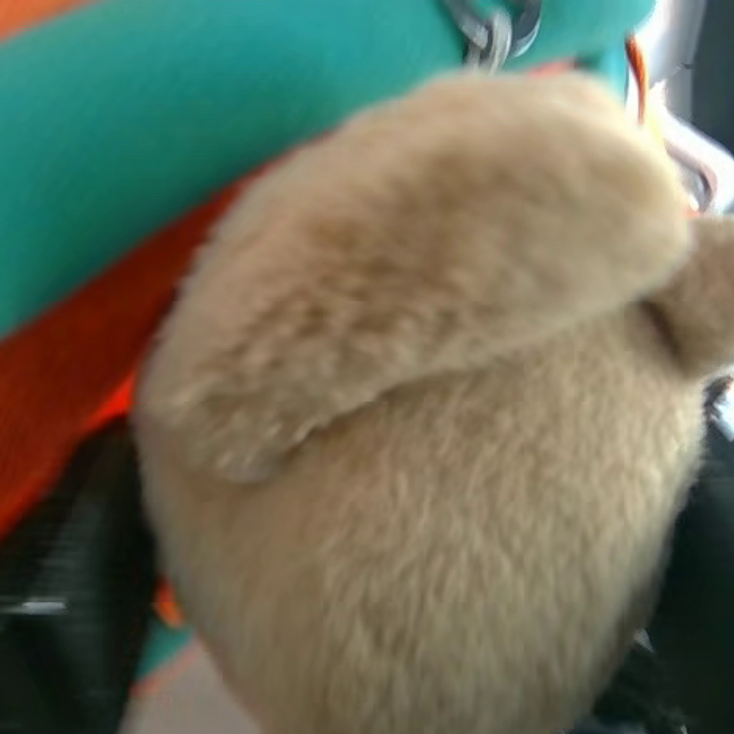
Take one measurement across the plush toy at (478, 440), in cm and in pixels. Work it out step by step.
Physical span ≈ 5.8 cm
Edges: (181, 290), (668, 536)
Span in pixels = sqrt((668 - 181)^2 + (536 - 290)^2) = 546 px
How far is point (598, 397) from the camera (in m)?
0.06
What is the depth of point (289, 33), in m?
0.07
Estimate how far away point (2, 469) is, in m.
0.08
